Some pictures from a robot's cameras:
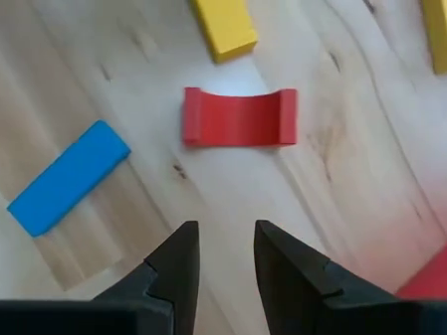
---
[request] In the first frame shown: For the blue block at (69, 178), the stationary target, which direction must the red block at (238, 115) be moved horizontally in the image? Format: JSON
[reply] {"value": "left"}
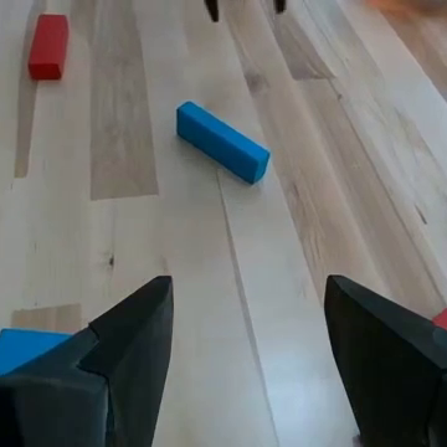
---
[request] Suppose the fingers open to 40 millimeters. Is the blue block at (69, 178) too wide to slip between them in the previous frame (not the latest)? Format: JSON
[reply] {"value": false}
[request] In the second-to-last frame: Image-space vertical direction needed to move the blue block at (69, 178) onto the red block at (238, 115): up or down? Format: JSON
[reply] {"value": "up"}
